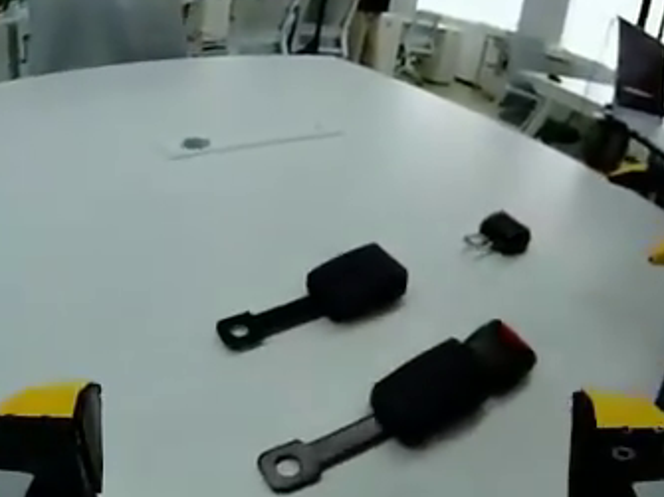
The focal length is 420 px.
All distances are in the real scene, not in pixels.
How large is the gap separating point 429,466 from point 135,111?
0.64m

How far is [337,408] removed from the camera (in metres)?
0.26

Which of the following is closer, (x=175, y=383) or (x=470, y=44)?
(x=175, y=383)

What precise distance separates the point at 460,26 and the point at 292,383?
5.58 metres

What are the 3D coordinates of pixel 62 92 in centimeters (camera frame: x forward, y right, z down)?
(65.6, -53.2, -28.8)

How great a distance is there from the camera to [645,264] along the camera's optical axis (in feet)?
1.48

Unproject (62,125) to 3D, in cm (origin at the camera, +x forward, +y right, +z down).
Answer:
(53.1, -41.8, -17.6)

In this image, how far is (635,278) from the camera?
42.2 centimetres

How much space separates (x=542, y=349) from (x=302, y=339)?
0.655 ft

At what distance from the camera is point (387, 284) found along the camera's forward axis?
0.33m

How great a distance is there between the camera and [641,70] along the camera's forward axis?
0.77 meters

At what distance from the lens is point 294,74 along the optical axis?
936 millimetres

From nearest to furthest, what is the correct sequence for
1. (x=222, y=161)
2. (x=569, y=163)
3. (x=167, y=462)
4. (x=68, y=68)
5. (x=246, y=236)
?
(x=167, y=462), (x=246, y=236), (x=222, y=161), (x=569, y=163), (x=68, y=68)

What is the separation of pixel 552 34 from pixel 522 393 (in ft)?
16.12

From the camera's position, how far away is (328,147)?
1.938 feet

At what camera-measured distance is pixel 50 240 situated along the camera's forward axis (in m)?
0.33

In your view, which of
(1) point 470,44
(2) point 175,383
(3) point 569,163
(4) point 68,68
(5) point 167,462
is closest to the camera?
(5) point 167,462

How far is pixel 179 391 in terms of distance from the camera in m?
0.25

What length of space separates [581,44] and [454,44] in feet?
5.45

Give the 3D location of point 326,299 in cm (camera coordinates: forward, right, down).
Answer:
(32.3, -0.4, 4.0)

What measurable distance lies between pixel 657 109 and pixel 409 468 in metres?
1.16

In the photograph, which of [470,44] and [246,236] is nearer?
[246,236]
